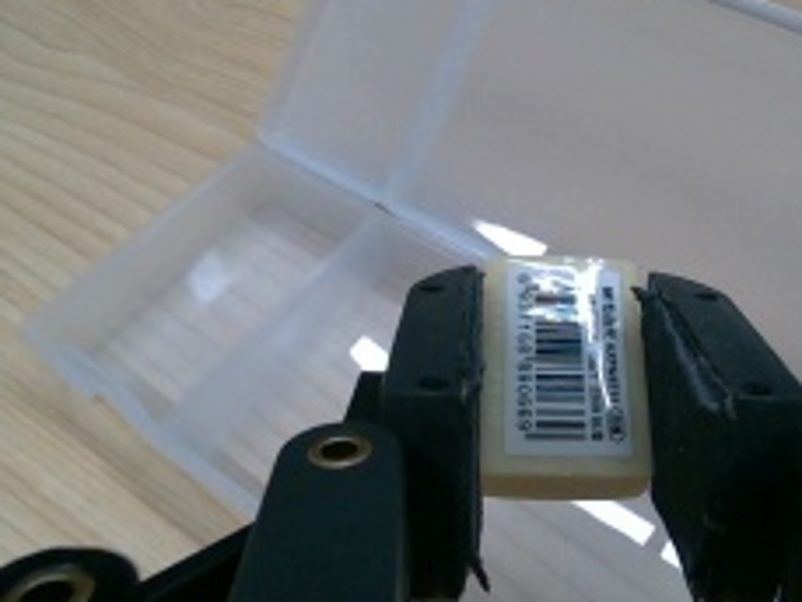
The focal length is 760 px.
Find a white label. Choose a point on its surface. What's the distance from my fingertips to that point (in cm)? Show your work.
Where the fingertips would meet: pixel (559, 355), depth ≈ 11.2 cm
White label: pixel (565, 295), depth ≈ 10.8 cm
Ahead = object depth − fingertip depth = 10.8 − 11.2 = -0.4 cm
Right of the fingertips ≈ 0.1 cm
Down from the fingertips ≈ -0.9 cm
Distance = √(ahead² + right² + down²) = √((-0.4)² + 0.1² + (-0.9)²) = 1.0 cm
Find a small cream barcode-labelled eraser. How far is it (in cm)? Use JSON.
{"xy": [565, 407], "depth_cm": 9.5}
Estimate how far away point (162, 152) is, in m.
0.220
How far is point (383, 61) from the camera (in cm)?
18.9
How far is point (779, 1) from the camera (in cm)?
27.2
